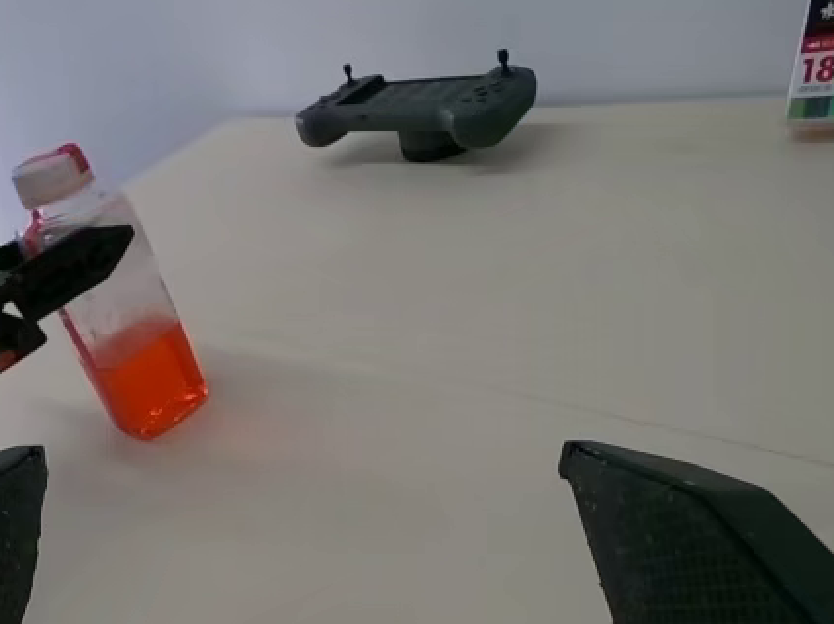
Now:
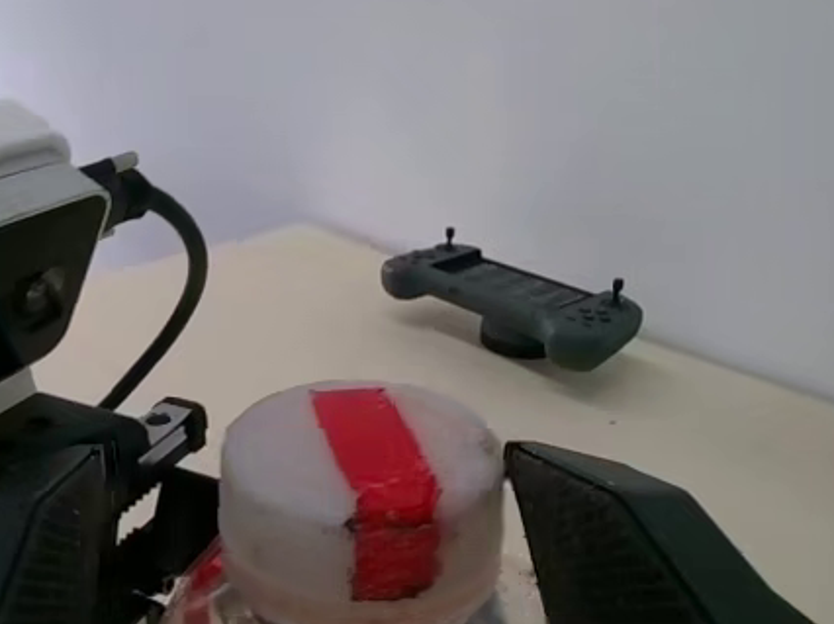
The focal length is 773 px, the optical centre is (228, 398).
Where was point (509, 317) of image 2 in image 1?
[416, 122]
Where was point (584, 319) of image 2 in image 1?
[478, 96]
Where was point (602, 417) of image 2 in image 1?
[522, 178]
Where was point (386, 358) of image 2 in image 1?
[319, 201]
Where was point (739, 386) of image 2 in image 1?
[649, 110]
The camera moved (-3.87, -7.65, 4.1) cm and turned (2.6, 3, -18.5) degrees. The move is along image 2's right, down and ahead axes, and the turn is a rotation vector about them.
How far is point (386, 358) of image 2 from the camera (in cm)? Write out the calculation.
Same point in image 1: (319, 201)
Lens distortion: small
With the camera's turn undone = (319, 201) rotated by (-2.6, -3, 18.5) degrees = (329, 270)
Disparity in y = 270 - 358 = -88 px
Pixels from centre = 270 - 398 = -128 px
Depth = (focal length * move down - pixels from centre * move ahead) / disparity = (773 * (-7.65) - (-128) * 4.1) / (-88) = (-5913.45 - (-524.8)) / (-88) = -5388.65 / (-88) = 61.2 cm
